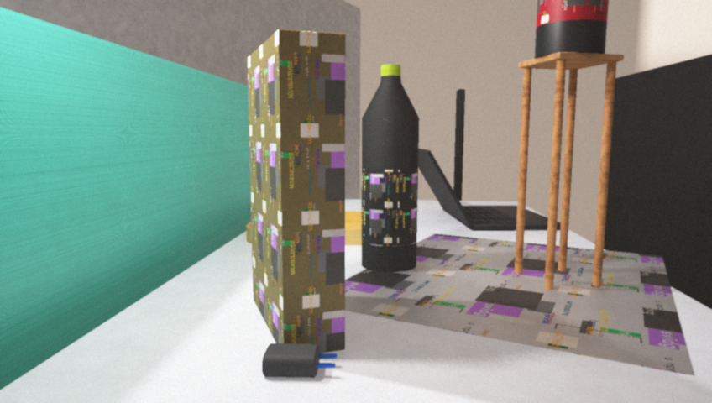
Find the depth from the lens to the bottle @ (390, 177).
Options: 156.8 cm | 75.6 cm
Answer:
75.6 cm
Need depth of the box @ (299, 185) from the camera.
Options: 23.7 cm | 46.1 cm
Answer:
46.1 cm
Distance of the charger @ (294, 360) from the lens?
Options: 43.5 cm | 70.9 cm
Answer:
43.5 cm
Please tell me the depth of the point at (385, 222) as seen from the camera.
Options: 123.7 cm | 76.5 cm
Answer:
76.5 cm
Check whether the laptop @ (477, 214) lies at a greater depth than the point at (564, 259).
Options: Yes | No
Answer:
Yes
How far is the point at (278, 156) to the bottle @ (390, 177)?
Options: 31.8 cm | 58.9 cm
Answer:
31.8 cm
